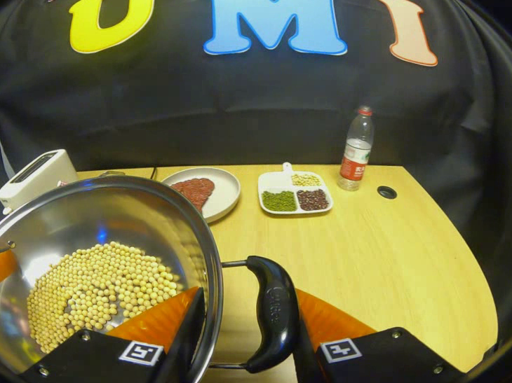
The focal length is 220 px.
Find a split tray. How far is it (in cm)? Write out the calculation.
Location: (271, 185)
Edge pixels: (257, 188), (327, 188)
Size in the image = 327 - 257 = 70 px
Real size ~ 16.4 cm
Depth = focal length * real size / size in the image = 220 * 16.4 / 70 = 51.5 cm
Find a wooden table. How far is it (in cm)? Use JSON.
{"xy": [390, 269], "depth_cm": 30.0}
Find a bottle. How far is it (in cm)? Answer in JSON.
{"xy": [356, 150], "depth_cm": 43.4}
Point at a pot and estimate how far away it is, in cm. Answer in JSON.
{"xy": [95, 269], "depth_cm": 18.2}
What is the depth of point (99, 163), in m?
0.630
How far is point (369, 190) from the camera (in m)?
0.495
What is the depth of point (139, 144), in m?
0.595
